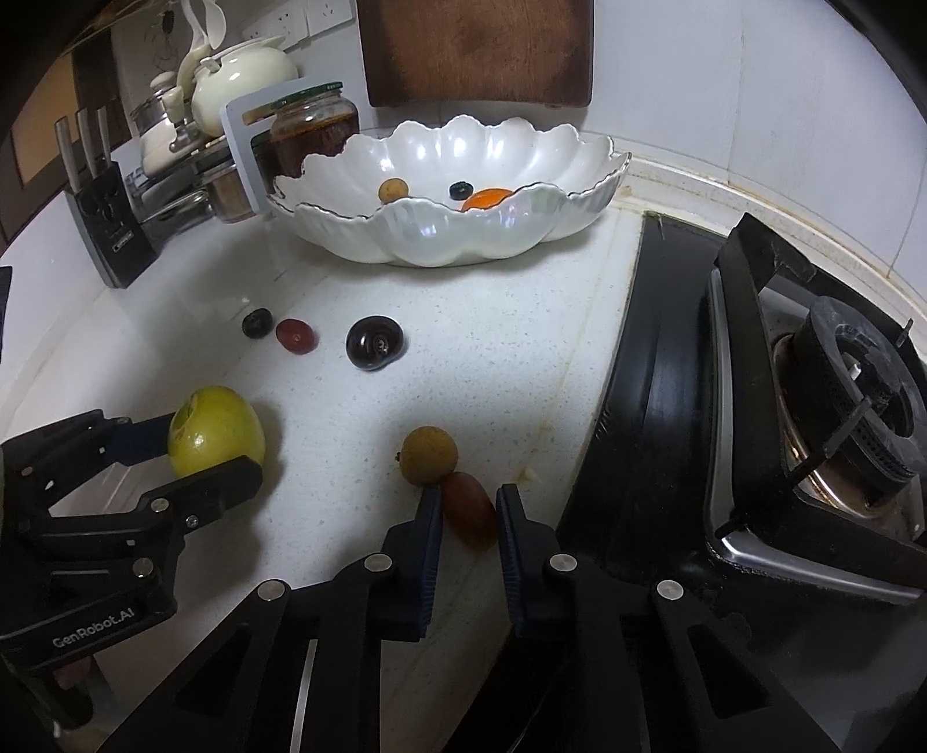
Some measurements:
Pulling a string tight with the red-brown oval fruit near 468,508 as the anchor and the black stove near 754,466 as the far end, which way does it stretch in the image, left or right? right
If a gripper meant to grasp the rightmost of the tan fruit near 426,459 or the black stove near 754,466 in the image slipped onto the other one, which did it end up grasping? the tan fruit
